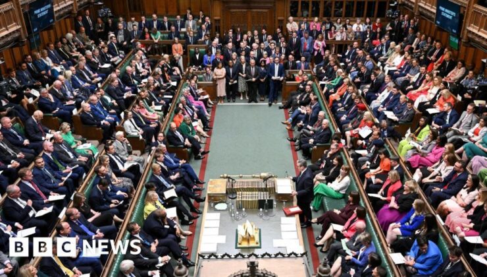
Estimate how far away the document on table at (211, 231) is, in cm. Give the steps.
Edges: (203, 231), (218, 231)
Real size ~ 24.7 cm
Size in the image = 218 - 203 = 15 px
Focal length ~ 420 px
Depth = focal length * real size / size in the image = 420 * 24.7 / 15 = 691.6 cm
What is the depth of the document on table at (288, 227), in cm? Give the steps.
Edges: (280, 227), (296, 227)
Real size ~ 25.1 cm
Size in the image = 296 - 280 = 16 px
Depth = focal length * real size / size in the image = 420 * 25.1 / 16 = 658.9 cm
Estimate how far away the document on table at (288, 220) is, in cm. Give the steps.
Edges: (280, 220), (295, 220)
Real size ~ 25.0 cm
Size in the image = 295 - 280 = 15 px
Depth = focal length * real size / size in the image = 420 * 25.0 / 15 = 700.0 cm
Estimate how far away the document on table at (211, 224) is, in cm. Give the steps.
Edges: (204, 223), (219, 223)
Real size ~ 24.1 cm
Size in the image = 219 - 204 = 15 px
Depth = focal length * real size / size in the image = 420 * 24.1 / 15 = 674.8 cm
